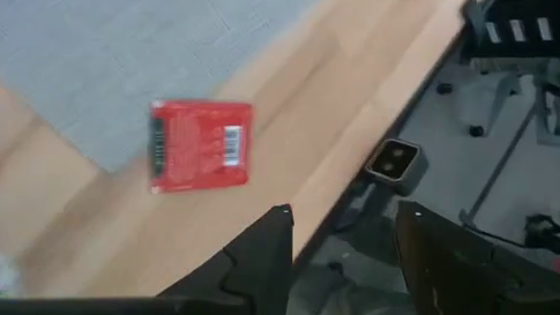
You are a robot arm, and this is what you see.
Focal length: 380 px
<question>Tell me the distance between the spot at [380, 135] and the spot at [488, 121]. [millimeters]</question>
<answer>I'd say 1948mm.</answer>
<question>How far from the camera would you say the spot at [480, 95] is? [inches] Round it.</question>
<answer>Its depth is about 76in.</answer>
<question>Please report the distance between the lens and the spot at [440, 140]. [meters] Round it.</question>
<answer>Depth: 1.81m.</answer>
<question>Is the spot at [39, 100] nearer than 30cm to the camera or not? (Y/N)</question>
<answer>Y</answer>
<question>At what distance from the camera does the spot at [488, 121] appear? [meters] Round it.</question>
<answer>2.00m, roughly.</answer>
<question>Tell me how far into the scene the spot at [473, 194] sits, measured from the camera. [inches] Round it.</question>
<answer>82in.</answer>
